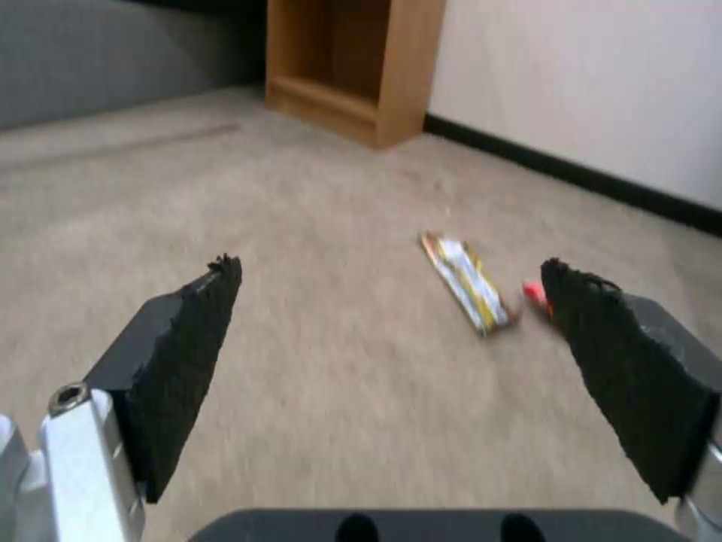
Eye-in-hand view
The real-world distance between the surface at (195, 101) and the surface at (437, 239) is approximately 81.3 centimetres.
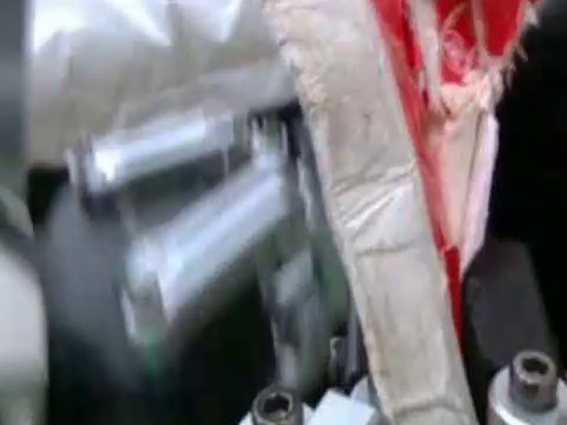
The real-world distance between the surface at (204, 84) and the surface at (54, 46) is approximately 14.5 centimetres.
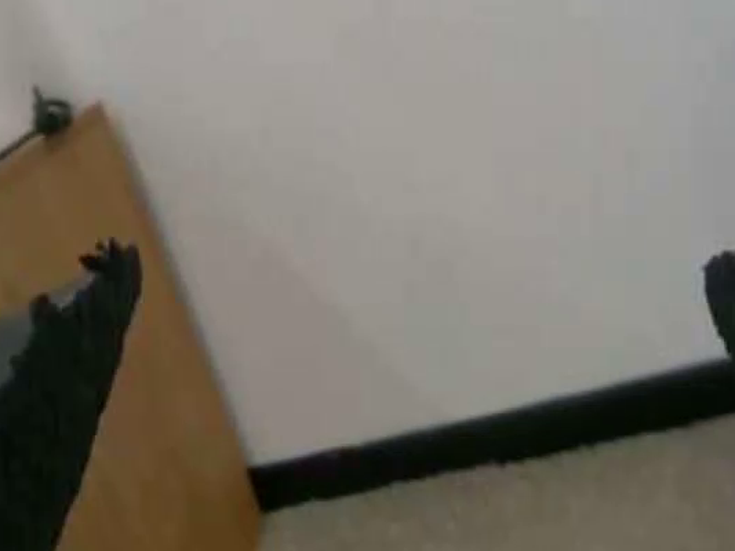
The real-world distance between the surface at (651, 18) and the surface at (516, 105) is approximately 13.0 centimetres.
